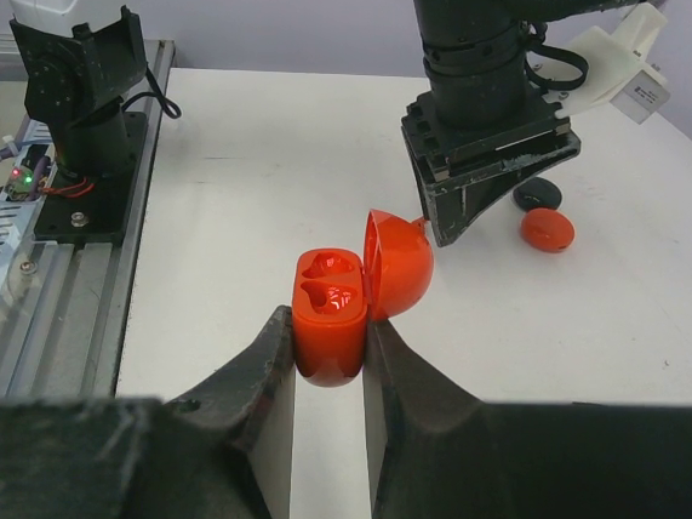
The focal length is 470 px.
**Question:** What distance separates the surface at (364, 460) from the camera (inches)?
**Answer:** 11.4

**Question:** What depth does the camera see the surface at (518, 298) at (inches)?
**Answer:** 15.9

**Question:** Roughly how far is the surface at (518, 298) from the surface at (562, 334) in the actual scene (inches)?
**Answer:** 1.8

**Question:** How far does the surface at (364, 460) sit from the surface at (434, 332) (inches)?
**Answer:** 4.6

